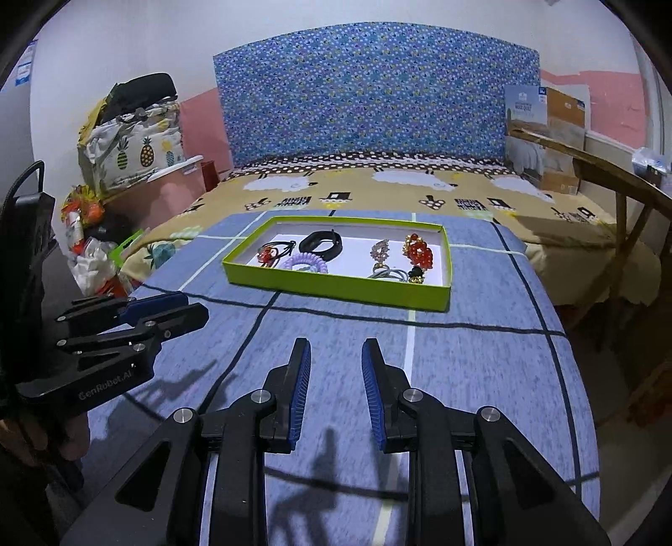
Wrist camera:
Point column 400, row 387 has a depth from the camera of 0.082 m.
Comparing point column 359, row 202 and point column 342, row 66, the more distant object is point column 342, row 66.
Compared with point column 338, row 232, point column 553, row 237 is farther from the lens by 0.079 m.
For point column 398, row 145 versus point column 450, row 336, closer to the camera is point column 450, row 336.
